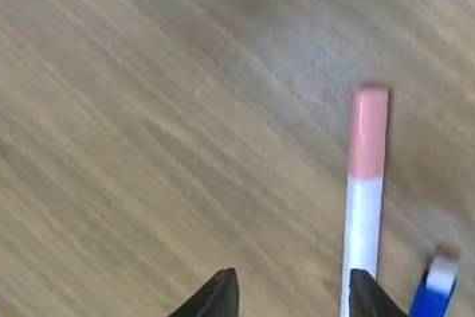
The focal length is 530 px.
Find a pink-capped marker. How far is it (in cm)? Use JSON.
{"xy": [365, 188], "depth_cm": 18.4}
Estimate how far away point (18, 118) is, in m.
0.24
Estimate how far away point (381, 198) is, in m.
0.19
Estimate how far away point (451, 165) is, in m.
0.18
